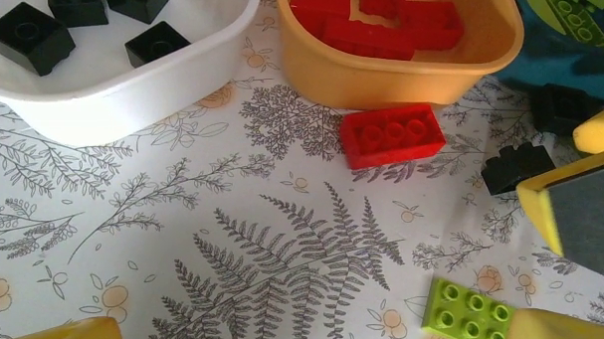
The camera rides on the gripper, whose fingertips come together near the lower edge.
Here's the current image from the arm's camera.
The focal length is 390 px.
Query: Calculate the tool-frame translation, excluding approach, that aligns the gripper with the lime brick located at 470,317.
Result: Right by 9.4 centimeters, then down by 9.4 centimeters
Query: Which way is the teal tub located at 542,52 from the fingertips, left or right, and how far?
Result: Right by 16.3 centimeters
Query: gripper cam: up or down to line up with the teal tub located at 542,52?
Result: Up
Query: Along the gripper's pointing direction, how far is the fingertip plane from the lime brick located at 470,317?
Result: 10.2 centimeters
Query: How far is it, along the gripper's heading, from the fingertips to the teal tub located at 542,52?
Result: 21.7 centimeters
